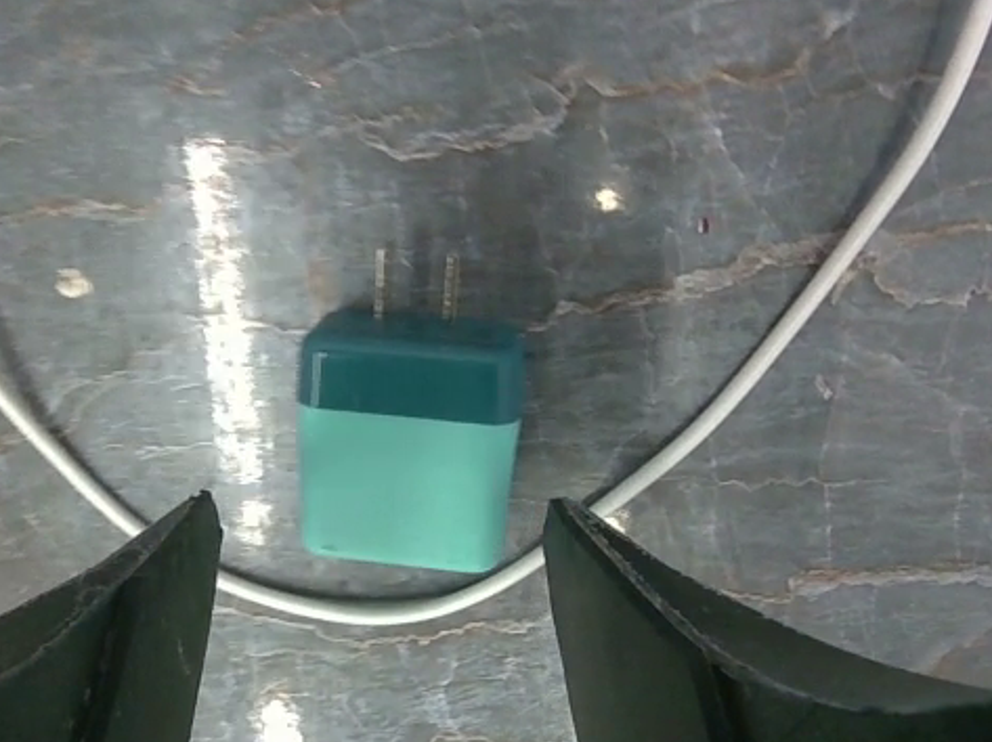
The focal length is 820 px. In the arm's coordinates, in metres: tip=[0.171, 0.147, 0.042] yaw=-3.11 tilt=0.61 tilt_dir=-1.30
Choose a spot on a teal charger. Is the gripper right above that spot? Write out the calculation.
Teal charger: pixel (407, 395)
Spot straight below the gripper: (387, 503)
Error right in the picture: about 0.004 m
Error up in the picture: about 0.021 m
Picture right, in the arm's axes = (cos(yaw), sin(yaw)) = (cos(-3.11), sin(-3.11)) = (-1.000, -0.032)
Picture up, in the arm's axes = (-sin(yaw), cos(yaw)) = (0.032, -1.000)
Move = error right * picture right + error up * picture up = 0.004 * (-1.000, -0.032) + 0.021 * (0.032, -1.000) = (-0.003, -0.021) m
New position = tip + move = (0.171, 0.147) + (-0.003, -0.021) = (0.168, 0.126) m
Length of the move = sqrt((-0.003)^2 + (-0.021)^2) = 0.021 m
Lined up (within 0.02 m)? 0.021 >= 0.02, so no
